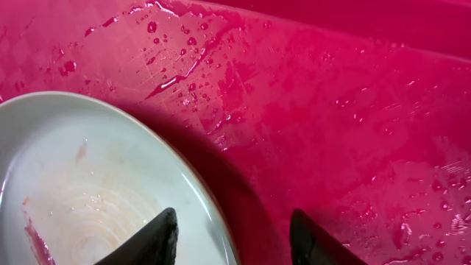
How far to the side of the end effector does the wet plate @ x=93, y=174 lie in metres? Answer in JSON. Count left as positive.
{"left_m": 0.073}
